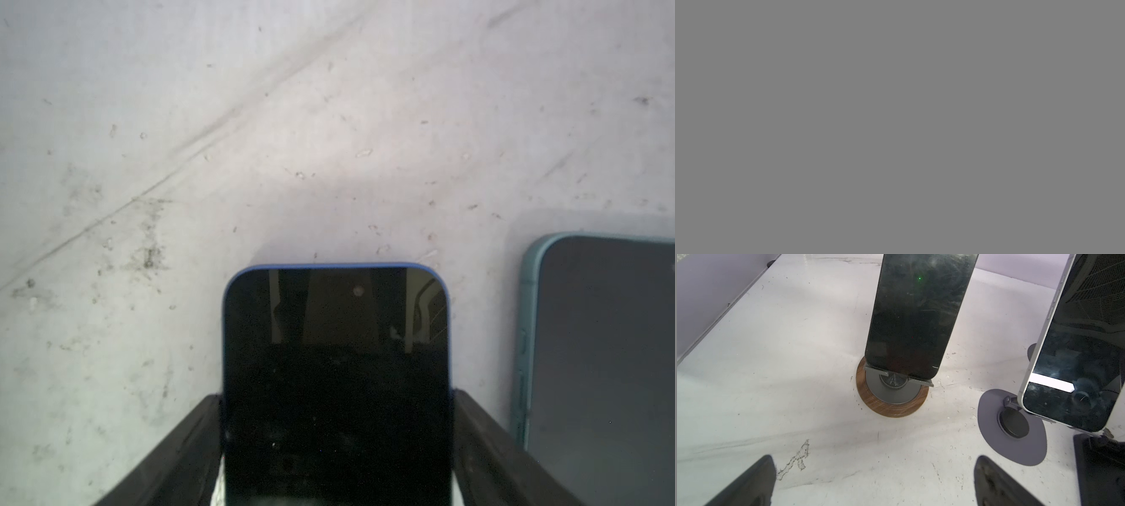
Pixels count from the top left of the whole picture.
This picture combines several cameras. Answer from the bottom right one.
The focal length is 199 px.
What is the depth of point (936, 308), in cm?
16.8
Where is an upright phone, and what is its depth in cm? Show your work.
Pixel: (926, 281)
Edges: (881, 267), (968, 285)
Apparent size = √((968 - 881)² + (285 - 267)²) = 89 px
Real size ≈ 7.1 cm
Distance = focal length × real size / apparent size = 199 × 7.1 / 89 = 15.9 cm
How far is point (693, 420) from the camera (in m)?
0.210
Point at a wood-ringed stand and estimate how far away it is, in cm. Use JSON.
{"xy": [889, 401], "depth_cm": 23.4}
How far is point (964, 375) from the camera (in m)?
0.275
